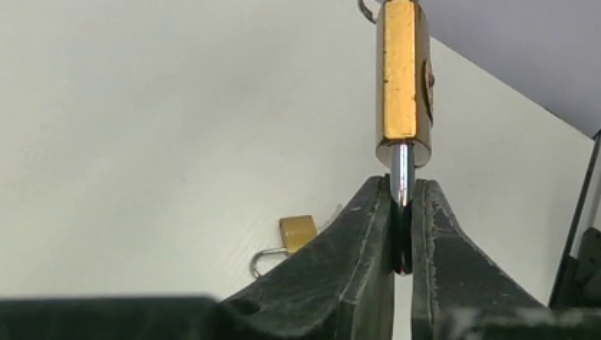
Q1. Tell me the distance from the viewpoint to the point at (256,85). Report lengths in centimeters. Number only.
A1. 71.3

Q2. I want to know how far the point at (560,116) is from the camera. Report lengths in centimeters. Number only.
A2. 86.8

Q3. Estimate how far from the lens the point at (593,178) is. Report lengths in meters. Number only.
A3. 0.768

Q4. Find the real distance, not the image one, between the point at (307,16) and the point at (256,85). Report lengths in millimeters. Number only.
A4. 146

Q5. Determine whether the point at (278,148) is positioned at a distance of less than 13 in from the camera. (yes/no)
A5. no

